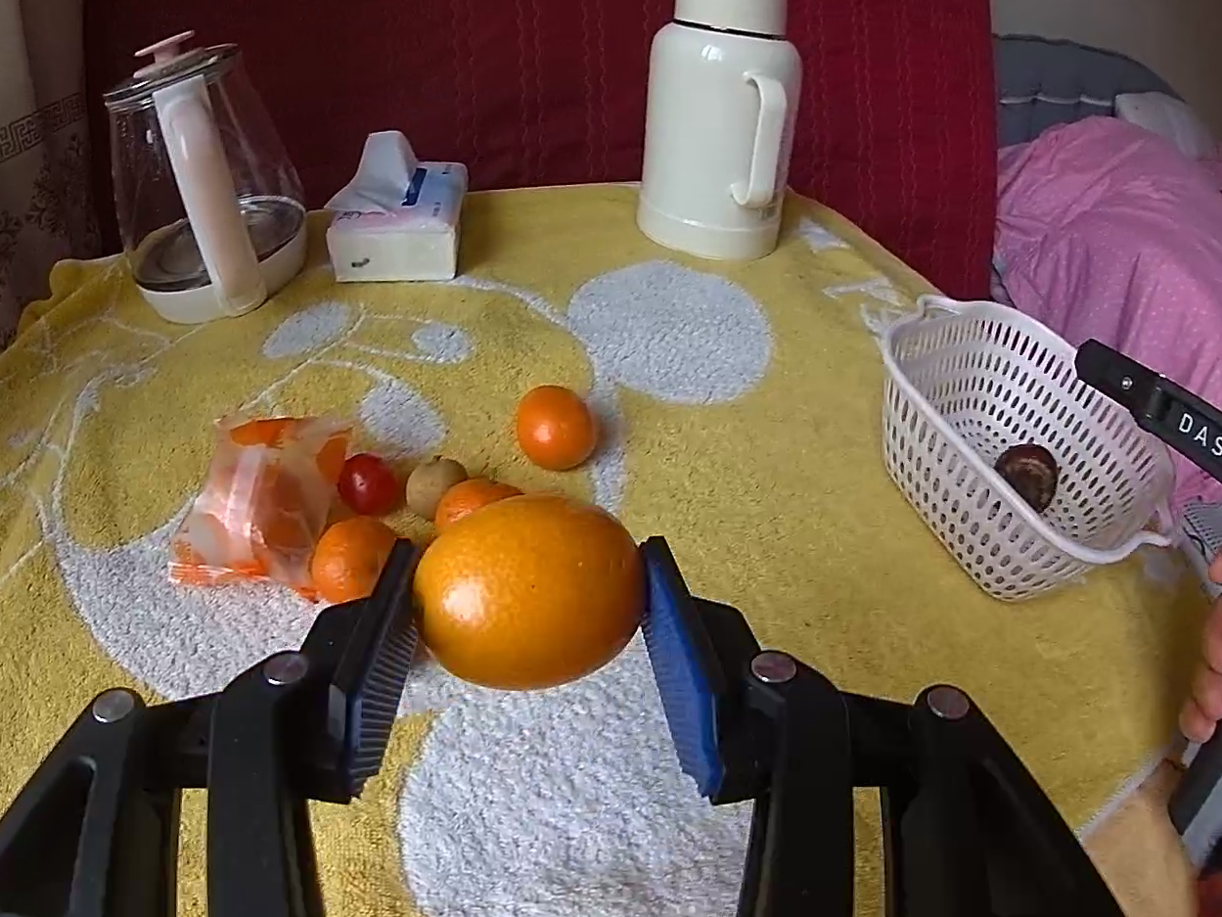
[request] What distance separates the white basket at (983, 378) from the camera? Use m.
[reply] 0.292 m, roughly.
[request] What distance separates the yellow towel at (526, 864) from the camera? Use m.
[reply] 0.151 m, roughly.
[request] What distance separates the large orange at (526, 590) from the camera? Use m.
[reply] 0.096 m, roughly.
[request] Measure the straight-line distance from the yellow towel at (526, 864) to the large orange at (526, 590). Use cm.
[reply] They're about 13.0 cm apart.
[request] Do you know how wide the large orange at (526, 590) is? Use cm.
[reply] Close to 4.0 cm.
